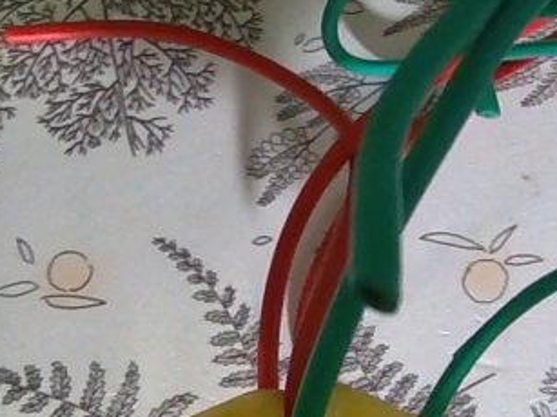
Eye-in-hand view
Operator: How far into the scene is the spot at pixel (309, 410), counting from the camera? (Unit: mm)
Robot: 69 mm
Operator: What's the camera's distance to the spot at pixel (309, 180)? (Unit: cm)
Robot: 12.5 cm
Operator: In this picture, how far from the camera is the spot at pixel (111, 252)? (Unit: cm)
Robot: 12.4 cm
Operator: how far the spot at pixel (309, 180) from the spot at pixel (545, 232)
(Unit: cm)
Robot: 4.5 cm
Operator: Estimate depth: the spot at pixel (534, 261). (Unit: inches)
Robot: 5.1 in
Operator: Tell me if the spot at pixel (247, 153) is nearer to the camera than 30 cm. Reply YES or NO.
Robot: YES
